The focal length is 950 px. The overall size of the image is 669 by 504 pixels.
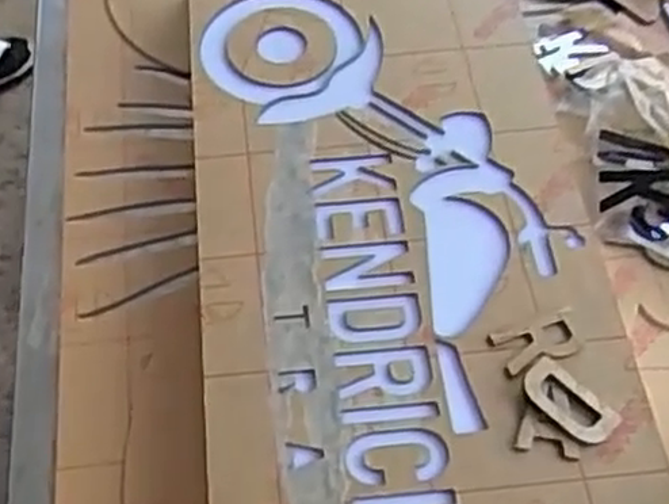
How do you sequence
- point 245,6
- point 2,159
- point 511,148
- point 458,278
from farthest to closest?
point 2,159, point 245,6, point 511,148, point 458,278

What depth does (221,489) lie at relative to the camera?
2.047 feet

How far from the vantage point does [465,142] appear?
793 mm

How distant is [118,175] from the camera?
82.3 centimetres

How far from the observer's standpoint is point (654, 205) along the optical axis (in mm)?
797

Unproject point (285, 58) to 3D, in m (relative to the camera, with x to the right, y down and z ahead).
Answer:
(-0.044, -0.172, 0.843)

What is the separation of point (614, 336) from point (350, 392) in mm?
195

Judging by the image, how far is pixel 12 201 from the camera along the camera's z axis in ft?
5.67

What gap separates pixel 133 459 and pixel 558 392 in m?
0.30

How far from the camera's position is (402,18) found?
88.9 cm

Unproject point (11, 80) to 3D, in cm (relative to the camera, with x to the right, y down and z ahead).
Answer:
(-64.0, -34.0, 185.2)

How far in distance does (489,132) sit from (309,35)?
7.56 inches

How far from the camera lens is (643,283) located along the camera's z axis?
2.537 ft

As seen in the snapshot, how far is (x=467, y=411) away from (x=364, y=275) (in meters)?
0.13

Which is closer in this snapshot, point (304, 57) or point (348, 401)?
point (348, 401)

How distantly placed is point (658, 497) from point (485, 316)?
165 millimetres

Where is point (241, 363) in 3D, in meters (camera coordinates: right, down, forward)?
(-0.066, 0.079, 0.676)

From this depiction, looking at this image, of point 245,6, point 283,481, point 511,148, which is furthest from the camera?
point 245,6

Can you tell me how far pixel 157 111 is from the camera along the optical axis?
86.3 cm

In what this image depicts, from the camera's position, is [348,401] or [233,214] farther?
[233,214]

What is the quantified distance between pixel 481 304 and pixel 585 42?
0.35m

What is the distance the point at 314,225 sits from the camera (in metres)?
0.74
